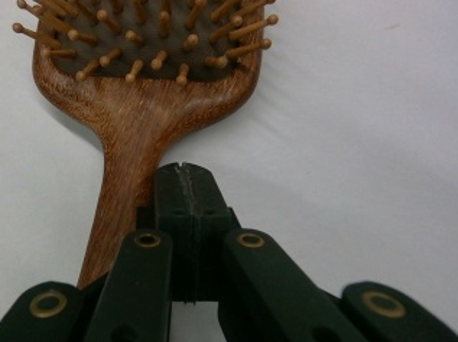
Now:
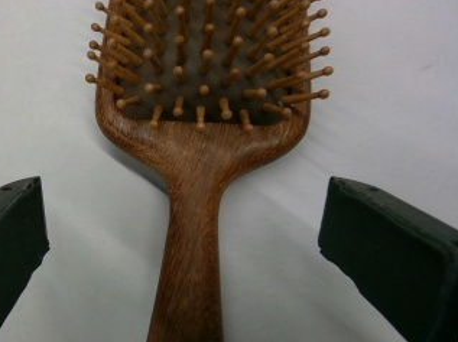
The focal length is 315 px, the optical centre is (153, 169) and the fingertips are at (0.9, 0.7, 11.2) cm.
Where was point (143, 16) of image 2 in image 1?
out of view
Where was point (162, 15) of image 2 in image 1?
out of view
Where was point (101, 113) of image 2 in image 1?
[37, 69]
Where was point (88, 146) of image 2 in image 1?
[31, 107]
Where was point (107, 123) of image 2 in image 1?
[42, 79]
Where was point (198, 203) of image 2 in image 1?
[131, 163]
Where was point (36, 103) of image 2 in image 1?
out of view
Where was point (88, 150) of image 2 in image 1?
[31, 112]
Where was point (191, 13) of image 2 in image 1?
out of view
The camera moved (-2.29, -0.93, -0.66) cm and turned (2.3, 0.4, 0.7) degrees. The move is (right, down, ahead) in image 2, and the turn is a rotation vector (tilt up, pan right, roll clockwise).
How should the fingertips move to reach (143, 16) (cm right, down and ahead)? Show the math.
In image 1: out of view, so can't triangulate
Depth by eye ≈ 10.6 cm
Right of the camera = (x - centre x) · depth / focal length = (143 - 153) · 10.6 / 315 = -0.3 cm
Down from the camera = (y - centre y) · depth / focal length = (16 - 169) · 10.6 / 315 = -5.1 cm
Offset = (right, down, depth) - fingertips = (-0.3, -5.1, 10.6) - (0.9, 0.7, 11.2) = (-1.2, -5.8, -0.6) cm
Would closing now pinch that exact spot? no
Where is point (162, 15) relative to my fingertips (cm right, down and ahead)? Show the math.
In image 1: out of view, so can't triangulate
Depth by eye ≈ 10.2 cm
Right of the camera = (x - centre x) · depth / focal length = (162 - 153) · 10.2 / 315 = 0.3 cm
Down from the camera = (y - centre y) · depth / focal length = (15 - 169) · 10.2 / 315 = -5.0 cm
Offset = (right, down, depth) - fingertips = (0.3, -5.0, 10.2) - (0.9, 0.7, 11.2) = (-0.6, -5.7, -1.0) cm
Would closing now pinch that exact spot? no
